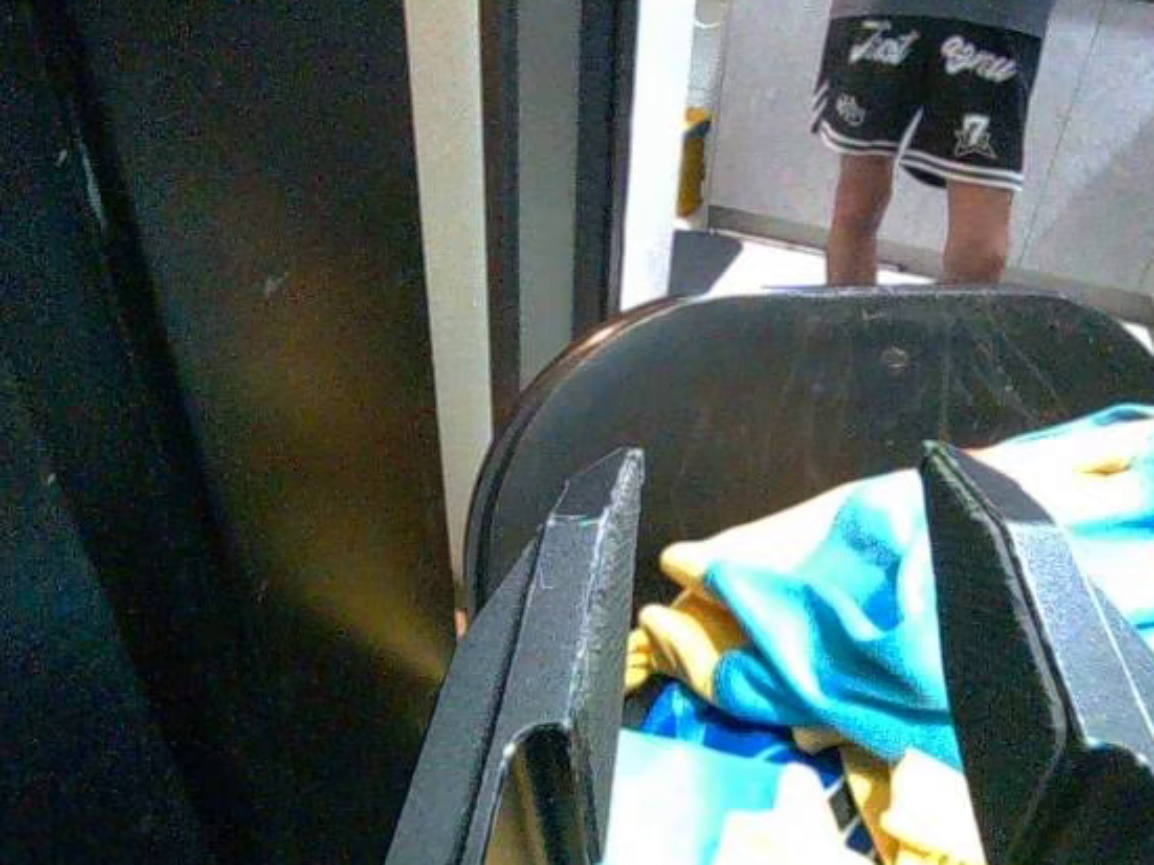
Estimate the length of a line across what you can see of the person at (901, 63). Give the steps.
True size ≈ 27.8 cm
Edge pixels: (824, 47), (1031, 92)
Apparent size = sqrt((1031 - 824)^2 + (92 - 47)^2) = 212 px
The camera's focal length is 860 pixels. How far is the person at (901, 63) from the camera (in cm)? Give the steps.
Depth = focal length * true size / apparent size = 860 * 27.8 / 212 = 112.8 cm
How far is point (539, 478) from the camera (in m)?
0.387
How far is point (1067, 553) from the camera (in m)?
0.083
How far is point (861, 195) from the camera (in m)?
1.254
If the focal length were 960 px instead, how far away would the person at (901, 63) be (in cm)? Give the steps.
Depth = focal length * true size / apparent size = 960 * 27.8 / 212 = 125.9 cm
